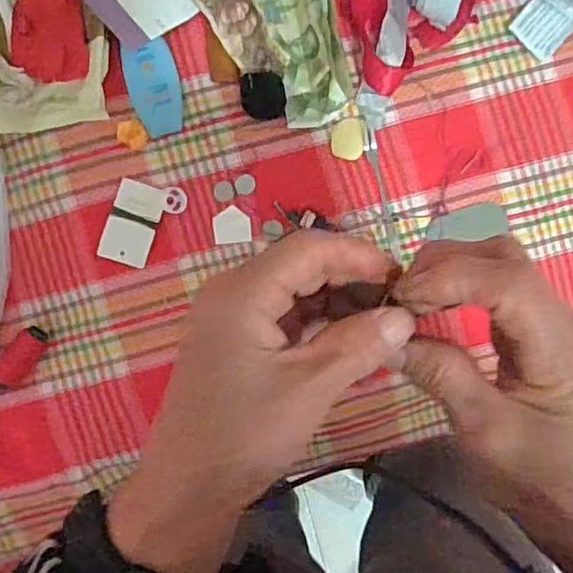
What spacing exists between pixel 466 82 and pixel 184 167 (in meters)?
0.27

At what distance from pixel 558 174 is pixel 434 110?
0.413 ft

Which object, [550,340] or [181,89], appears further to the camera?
[181,89]

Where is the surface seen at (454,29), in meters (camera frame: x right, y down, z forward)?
(0.152, -0.232, 0.545)

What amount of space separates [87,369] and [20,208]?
0.504 feet

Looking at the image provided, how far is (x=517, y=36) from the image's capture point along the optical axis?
0.54 meters

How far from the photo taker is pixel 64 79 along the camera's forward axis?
1.721 feet

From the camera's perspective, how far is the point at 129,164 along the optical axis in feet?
1.77

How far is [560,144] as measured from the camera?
55.2 centimetres

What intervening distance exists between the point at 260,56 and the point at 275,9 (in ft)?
0.14

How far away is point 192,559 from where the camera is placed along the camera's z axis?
0.773ft

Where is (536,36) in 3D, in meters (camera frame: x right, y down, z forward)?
(0.225, -0.226, 0.542)

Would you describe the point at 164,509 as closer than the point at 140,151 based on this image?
Yes

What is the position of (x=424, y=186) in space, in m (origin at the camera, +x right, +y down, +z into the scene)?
(0.124, -0.090, 0.552)

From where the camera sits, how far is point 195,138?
0.54 meters

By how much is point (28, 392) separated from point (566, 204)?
1.650ft

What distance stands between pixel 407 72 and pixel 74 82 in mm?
293

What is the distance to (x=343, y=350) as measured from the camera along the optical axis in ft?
0.81

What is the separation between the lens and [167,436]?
0.776 ft

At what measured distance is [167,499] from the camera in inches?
9.19

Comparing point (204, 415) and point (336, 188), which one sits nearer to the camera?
point (204, 415)
